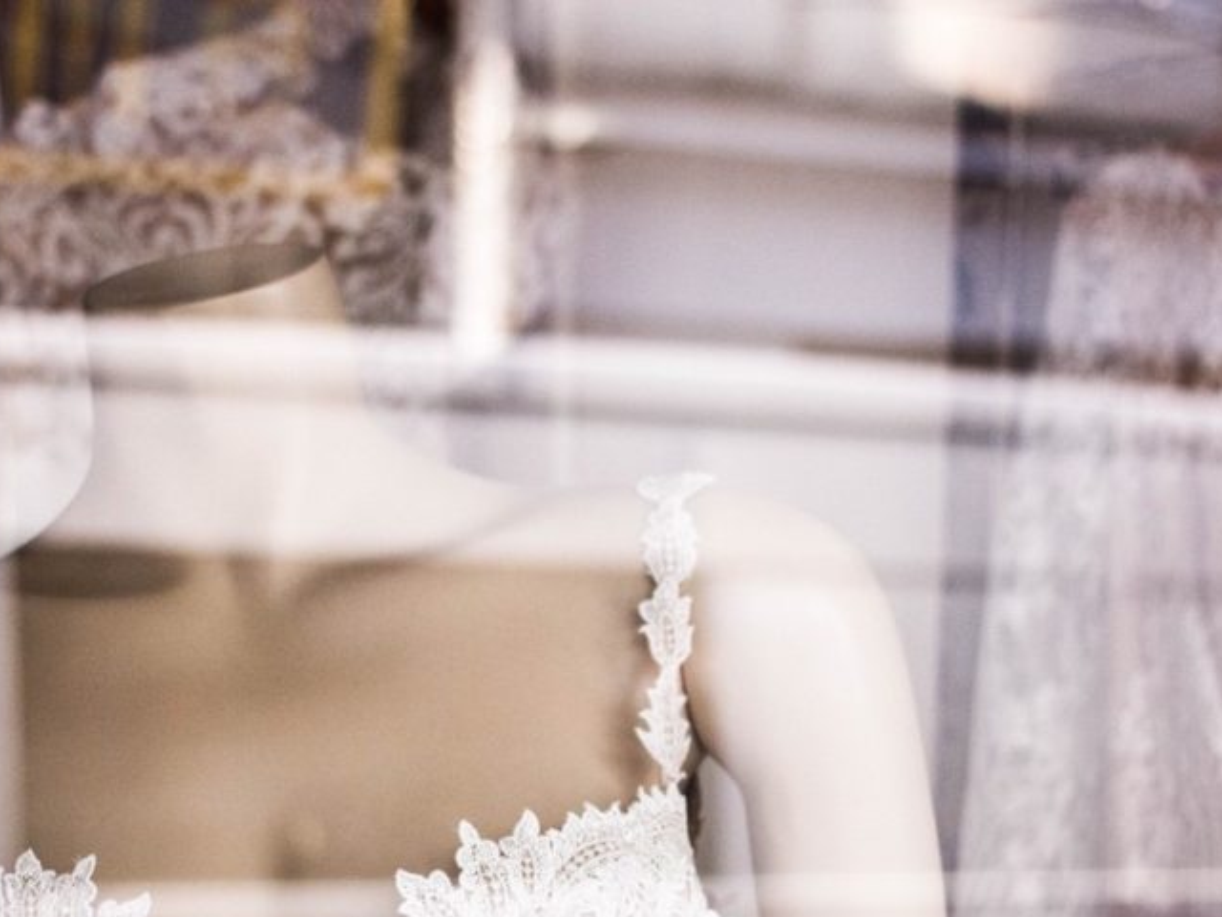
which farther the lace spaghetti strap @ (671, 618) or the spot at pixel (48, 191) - The spot at pixel (48, 191).
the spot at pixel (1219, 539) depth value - 101.2 centimeters.
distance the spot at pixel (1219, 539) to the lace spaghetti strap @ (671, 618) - 30.5 centimeters.
